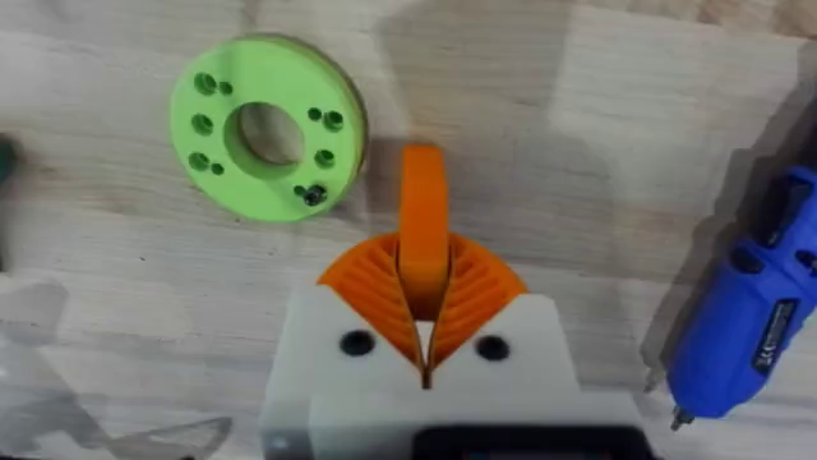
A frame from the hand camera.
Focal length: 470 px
the round green disc @ [264, 69]_width ... 3.5 in
the screwdriver @ [756, 307] depth from viewpoint ... 9.3 in
camera-to-round green disc @ [264, 69] distance ... 7.9 in
